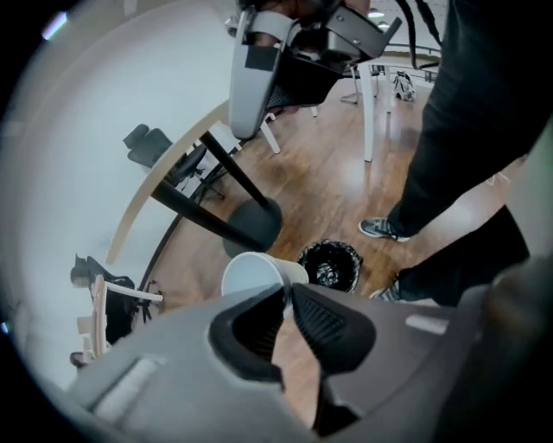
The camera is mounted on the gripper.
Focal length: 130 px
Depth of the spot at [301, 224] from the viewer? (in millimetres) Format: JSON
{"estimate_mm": 800}
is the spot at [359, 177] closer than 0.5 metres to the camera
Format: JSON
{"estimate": false}
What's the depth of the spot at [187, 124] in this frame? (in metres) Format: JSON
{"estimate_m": 1.147}
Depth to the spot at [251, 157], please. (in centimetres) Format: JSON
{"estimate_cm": 154.3}
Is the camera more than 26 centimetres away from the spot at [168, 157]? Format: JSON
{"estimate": false}
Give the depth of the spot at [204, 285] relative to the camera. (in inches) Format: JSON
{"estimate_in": 33.5}
